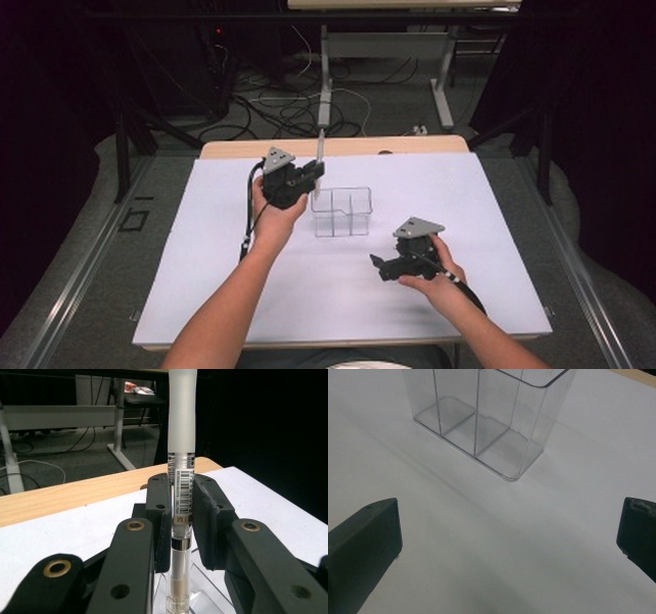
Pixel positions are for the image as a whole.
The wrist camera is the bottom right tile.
Say the depth of the organizer at pixel (486, 415).
a) 0.096 meters b) 0.152 meters
b) 0.152 meters
Estimate how far from the lens point (600, 460) is.
a) 0.216 meters b) 0.104 meters c) 0.050 meters d) 0.024 meters
a) 0.216 meters
What's the camera depth reading for point (477, 487)?
a) 0.086 meters b) 0.040 meters c) 0.185 meters
c) 0.185 meters
